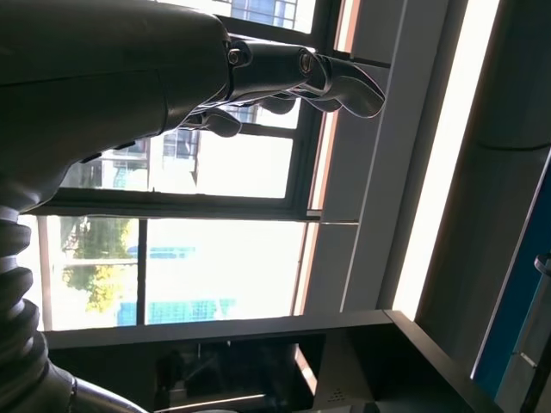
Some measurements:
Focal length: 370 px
From the lens, pixel (263, 294) is about 9.7 feet away.
From the viewpoint of this photo, pixel (281, 279) is 9.7 feet away.
The camera is separated from pixel (539, 138) by 5.4 feet.
The depth of pixel (540, 372) is 5.0 feet.
The range from the camera to pixel (58, 264) is 8.3 feet.
From the viewpoint of this photo, pixel (428, 283) is 6.0 feet away.
